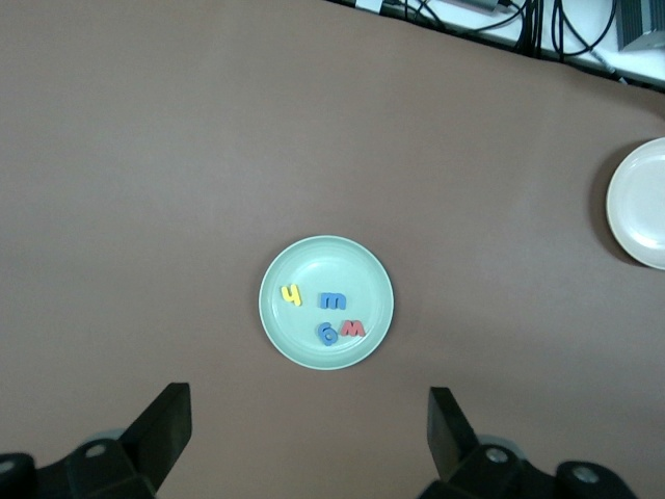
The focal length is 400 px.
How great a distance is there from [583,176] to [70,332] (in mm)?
837

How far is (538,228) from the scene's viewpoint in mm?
624

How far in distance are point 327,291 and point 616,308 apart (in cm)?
45.4

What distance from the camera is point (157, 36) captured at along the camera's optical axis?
2.024ft

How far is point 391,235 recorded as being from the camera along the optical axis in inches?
24.53

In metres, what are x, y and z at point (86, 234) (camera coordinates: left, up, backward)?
(0.387, 0.030, -0.621)

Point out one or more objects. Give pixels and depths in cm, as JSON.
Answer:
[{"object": "empty cream plate", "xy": [639, 203], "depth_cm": 61.4}, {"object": "green plate", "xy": [301, 343], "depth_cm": 61.7}]

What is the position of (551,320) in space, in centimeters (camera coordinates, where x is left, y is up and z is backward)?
(-33.7, -10.4, -62.5)

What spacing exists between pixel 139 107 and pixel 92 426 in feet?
1.649

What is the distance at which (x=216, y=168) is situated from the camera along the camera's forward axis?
620 millimetres

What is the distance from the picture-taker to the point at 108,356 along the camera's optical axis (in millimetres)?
623

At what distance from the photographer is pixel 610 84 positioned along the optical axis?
621 mm

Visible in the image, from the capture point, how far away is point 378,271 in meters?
0.601

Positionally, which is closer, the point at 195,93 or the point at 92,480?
the point at 92,480

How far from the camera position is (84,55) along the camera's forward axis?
2.023ft

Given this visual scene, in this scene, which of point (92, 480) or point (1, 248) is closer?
point (92, 480)

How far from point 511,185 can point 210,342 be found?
0.527m
